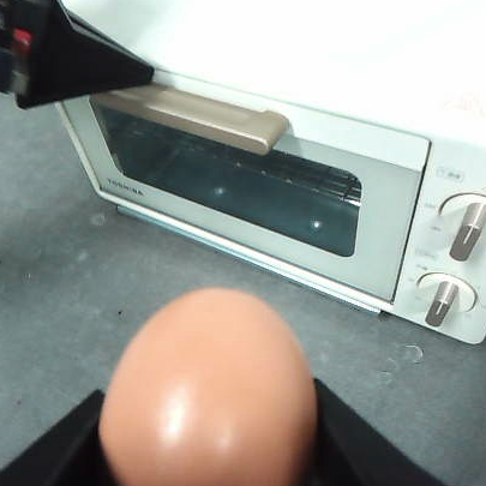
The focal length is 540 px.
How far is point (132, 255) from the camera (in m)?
0.520
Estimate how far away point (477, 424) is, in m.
0.384
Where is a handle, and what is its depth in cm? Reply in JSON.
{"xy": [235, 126], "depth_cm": 31.7}
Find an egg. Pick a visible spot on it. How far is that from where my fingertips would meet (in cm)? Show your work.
Where the fingertips would meet: at (208, 401), depth ≈ 12.3 cm
Egg: at (209, 423), depth ≈ 8.6 cm
Forward = object depth - fingertip depth = 8.6 - 12.3 = -3.7 cm
Right of the fingertips ≈ 0.0 cm
Down from the fingertips ≈ -0.6 cm
Total distance = √(forward² + right² + down²) = √((-3.7)² + 0.0² + (-0.6)²) = 3.7 cm
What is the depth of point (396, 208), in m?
0.330
